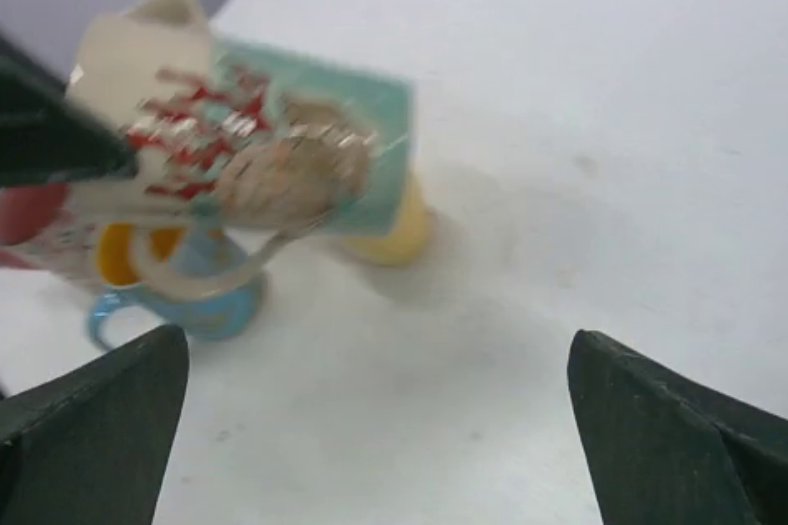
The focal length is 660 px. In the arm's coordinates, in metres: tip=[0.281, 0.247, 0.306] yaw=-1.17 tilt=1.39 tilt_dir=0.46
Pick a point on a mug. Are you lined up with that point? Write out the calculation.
Mug: at (200, 253)
Where the gripper would land if lowered straight down: (555, 518)
Offset right in the image ≈ -0.217 m
Offset up in the image ≈ 0.178 m
Image right, in the arm's axes = (cos(yaw), sin(yaw)) = (cos(-1.17), sin(-1.17)) = (0.390, -0.921)
Image up, in the arm's axes = (-sin(yaw), cos(yaw)) = (0.921, 0.390)
Move = offset right × image right + offset up × image up = -0.217 × (0.390, -0.921) + 0.178 × (0.921, 0.390) = (0.079, 0.269) m
New position = tip + move = (0.281, 0.247) + (0.079, 0.269) = (0.360, 0.516) m
Length of the move = √(0.079² + 0.269²) = 0.280 m
Lined up (within 0.02 m)? 0.280 ≥ 0.02, so no
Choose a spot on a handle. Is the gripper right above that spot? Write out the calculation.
Handle: at (107, 303)
Where the gripper would land if lowered straight down: (555, 518)
Offset right in the image ≈ -0.288 m
Offset up in the image ≈ 0.147 m
Image right, in the arm's axes = (cos(yaw), sin(yaw)) = (cos(-1.17), sin(-1.17)) = (0.390, -0.921)
Image up, in the arm's axes = (-sin(yaw), cos(yaw)) = (0.921, 0.390)
Move = offset right × image right + offset up × image up = -0.288 × (0.390, -0.921) + 0.147 × (0.921, 0.390) = (0.023, 0.323) m
New position = tip + move = (0.281, 0.247) + (0.023, 0.323) = (0.304, 0.570) m
Length of the move = √(0.023² + 0.323²) = 0.324 m
Lined up (within 0.02 m)? 0.324 ≥ 0.02, so no
